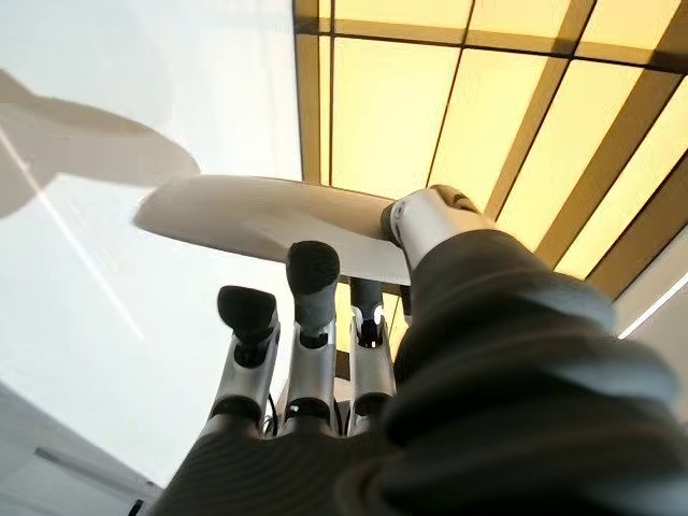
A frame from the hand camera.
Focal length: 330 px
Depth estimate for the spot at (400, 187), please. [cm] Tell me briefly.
Its depth is about 72.2cm.
